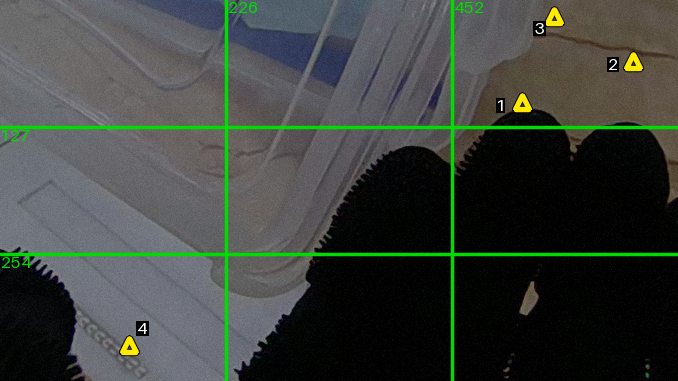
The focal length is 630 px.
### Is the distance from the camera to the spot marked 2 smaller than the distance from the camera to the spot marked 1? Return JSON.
{"answer": true}

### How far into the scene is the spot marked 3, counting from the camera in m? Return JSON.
{"answer_m": 0.213}

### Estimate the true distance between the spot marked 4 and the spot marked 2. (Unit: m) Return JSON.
{"answer_m": 0.303}

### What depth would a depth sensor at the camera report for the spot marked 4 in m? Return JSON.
{"answer_m": 0.370}

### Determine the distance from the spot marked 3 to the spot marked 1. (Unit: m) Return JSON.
{"answer_m": 0.036}

